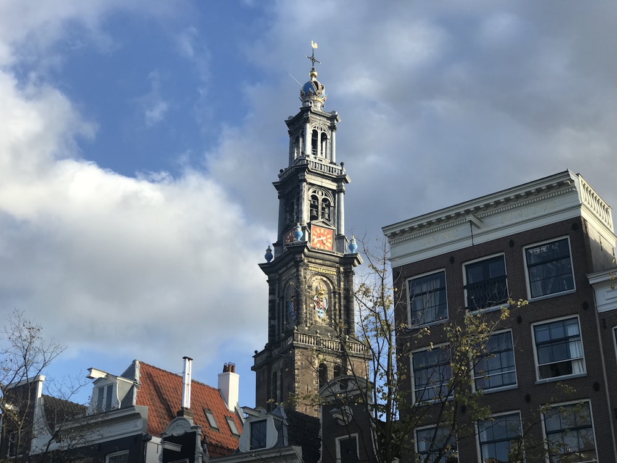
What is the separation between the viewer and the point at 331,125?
73375 millimetres

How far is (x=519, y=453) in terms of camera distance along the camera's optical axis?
67.7 ft

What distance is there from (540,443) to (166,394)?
2061 cm

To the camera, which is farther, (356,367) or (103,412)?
(356,367)

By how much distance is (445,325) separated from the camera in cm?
2434

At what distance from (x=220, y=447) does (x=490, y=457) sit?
15040 millimetres

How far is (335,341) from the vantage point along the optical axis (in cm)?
6281

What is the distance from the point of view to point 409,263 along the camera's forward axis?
96.2 feet

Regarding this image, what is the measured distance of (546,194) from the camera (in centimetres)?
2655

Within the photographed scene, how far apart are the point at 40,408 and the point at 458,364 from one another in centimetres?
2335

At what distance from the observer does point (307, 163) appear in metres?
69.9

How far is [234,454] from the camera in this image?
3278cm

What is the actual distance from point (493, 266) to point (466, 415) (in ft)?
15.6

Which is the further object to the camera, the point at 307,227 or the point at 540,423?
the point at 307,227

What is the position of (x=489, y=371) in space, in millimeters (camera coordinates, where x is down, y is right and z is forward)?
(4181, 5394, 25875)

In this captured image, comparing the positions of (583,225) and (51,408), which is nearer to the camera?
(583,225)

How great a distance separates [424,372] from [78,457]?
648 inches

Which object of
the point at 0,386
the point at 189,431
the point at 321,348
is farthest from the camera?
the point at 321,348

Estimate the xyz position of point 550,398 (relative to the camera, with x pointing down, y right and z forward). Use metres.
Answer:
(4.67, 6.75, 24.28)

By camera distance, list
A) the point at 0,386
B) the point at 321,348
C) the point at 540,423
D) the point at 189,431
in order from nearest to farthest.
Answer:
the point at 540,423 → the point at 0,386 → the point at 189,431 → the point at 321,348

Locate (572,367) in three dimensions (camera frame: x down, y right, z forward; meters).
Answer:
(3.81, 7.41, 24.34)

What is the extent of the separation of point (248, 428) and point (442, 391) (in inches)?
388

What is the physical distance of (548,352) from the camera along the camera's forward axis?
25.0 meters
